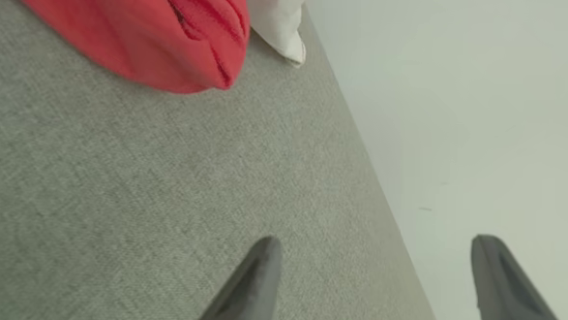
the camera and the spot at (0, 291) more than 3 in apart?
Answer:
yes
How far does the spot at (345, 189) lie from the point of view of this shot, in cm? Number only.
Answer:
37.1
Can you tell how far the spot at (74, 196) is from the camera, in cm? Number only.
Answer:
16.6
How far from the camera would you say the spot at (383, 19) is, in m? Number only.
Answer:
0.591
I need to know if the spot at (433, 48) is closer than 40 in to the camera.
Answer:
yes
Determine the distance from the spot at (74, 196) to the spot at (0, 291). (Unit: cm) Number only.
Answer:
3.8
